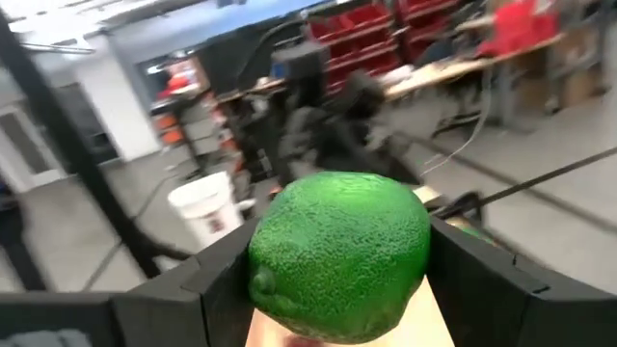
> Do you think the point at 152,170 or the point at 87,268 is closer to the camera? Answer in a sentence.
Between the point at 152,170 and the point at 87,268, the one that comes first in depth is the point at 87,268.
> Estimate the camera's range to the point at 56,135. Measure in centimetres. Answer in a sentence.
The distance from the camera to the point at 56,135 comes out to 55 cm.
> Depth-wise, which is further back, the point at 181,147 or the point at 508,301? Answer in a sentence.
Of the two, the point at 181,147 and the point at 508,301, the farther is the point at 181,147.
